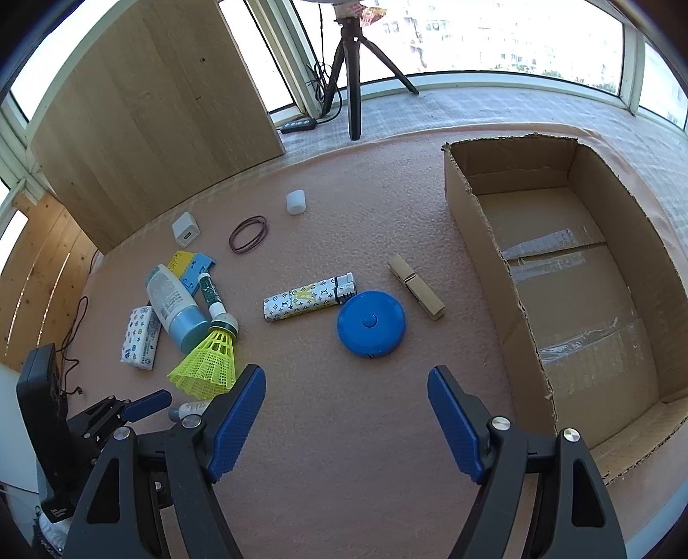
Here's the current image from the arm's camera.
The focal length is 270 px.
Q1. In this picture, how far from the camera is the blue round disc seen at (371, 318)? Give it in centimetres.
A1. 19cm.

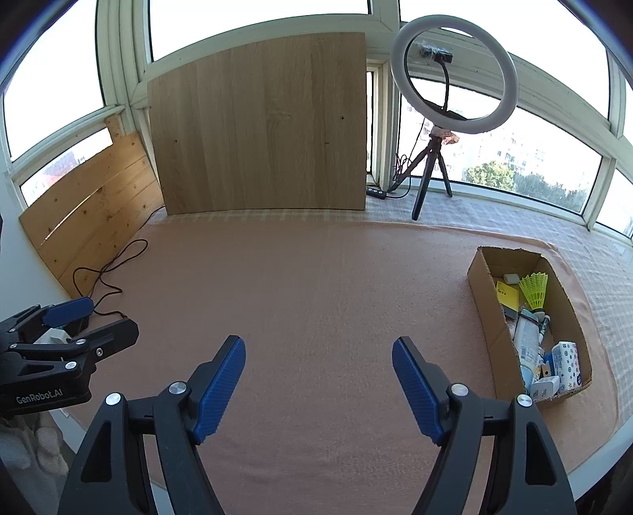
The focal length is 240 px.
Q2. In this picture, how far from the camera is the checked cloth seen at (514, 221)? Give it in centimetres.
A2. 50cm.

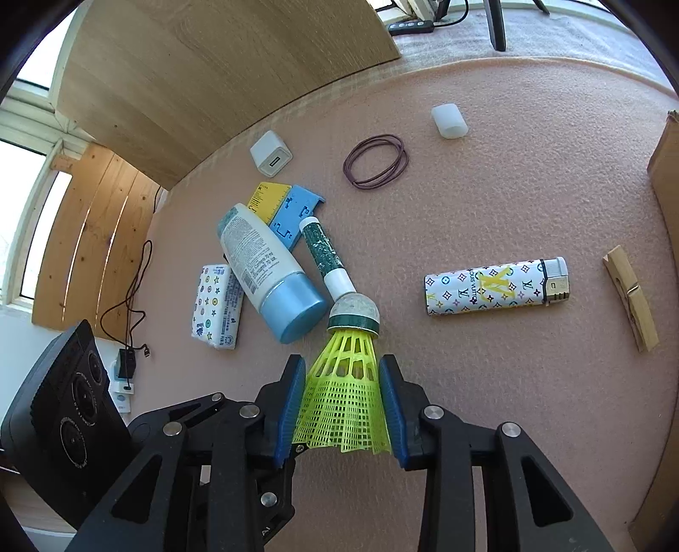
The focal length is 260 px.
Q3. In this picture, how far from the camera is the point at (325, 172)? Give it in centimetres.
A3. 21cm.

